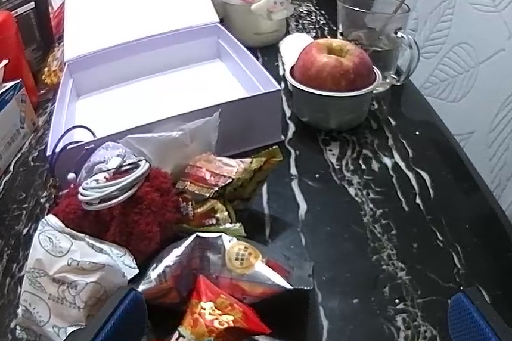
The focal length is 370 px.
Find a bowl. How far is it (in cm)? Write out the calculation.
Pixel: (336, 111)
Endpoints: (291, 102), (372, 98)
Apparent size = sqrt((372 - 291)^2 + (102 - 98)^2) = 81 px
True size ≈ 8.0 cm
Depth = focal length * true size / apparent size = 370 * 8.0 / 81 = 36.5 cm
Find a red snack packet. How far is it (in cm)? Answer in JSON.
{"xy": [214, 329], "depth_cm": 18.2}
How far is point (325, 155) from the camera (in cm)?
34.9
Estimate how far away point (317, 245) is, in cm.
27.3
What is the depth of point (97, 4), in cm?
44.4
